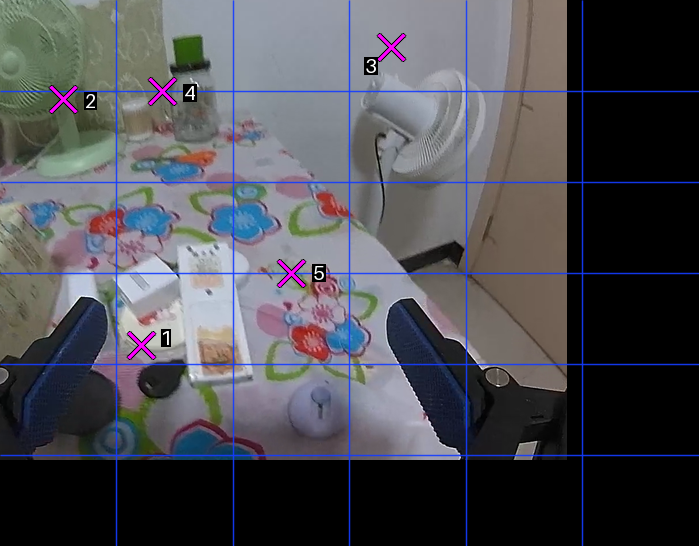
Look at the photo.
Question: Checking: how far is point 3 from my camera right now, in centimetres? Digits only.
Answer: 78.0

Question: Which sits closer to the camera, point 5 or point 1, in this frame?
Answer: point 1

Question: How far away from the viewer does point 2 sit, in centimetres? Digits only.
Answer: 42.4

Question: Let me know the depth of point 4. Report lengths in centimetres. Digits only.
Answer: 65.5

